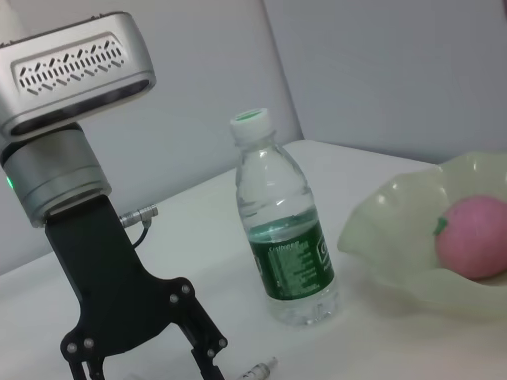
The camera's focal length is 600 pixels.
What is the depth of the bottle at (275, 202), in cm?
48.1
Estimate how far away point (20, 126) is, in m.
0.310
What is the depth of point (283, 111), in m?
0.958
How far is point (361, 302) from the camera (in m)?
0.499
